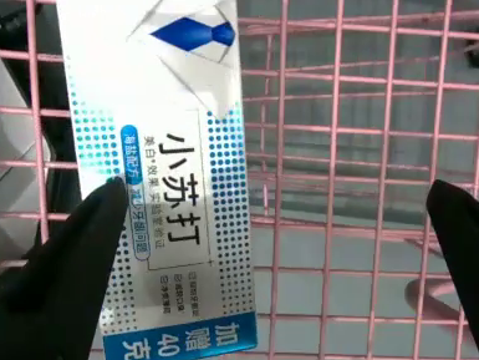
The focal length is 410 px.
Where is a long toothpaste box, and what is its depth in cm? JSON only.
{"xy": [149, 35], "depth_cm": 14.8}
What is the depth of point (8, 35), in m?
0.55
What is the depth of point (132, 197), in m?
0.16
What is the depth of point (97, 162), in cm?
15.0
